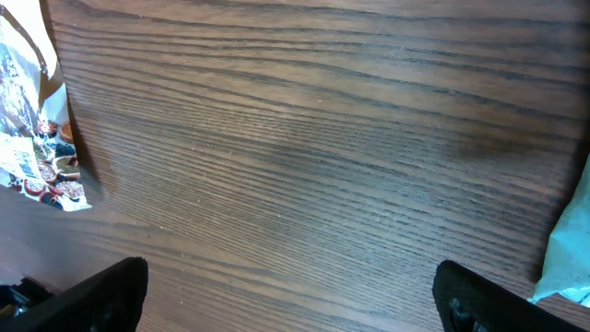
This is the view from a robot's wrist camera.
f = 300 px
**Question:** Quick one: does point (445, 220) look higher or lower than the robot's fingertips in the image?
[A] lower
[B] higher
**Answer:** [B] higher

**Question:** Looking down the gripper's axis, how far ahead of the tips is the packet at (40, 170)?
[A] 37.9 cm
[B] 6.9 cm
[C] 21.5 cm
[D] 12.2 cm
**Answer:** [D] 12.2 cm

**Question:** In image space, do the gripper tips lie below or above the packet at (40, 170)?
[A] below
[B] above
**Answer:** [A] below

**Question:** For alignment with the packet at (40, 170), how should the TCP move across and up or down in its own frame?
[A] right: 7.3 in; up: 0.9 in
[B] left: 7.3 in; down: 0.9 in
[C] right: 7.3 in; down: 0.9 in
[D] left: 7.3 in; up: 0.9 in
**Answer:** [B] left: 7.3 in; down: 0.9 in

